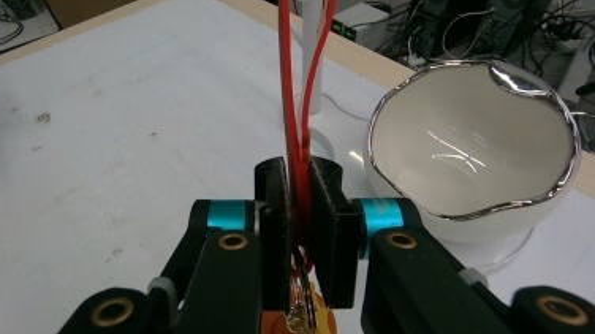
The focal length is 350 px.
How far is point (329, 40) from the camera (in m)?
0.503
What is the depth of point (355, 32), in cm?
149.1
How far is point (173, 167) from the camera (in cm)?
35.6
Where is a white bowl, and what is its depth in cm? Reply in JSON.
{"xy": [475, 149], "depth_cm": 28.0}
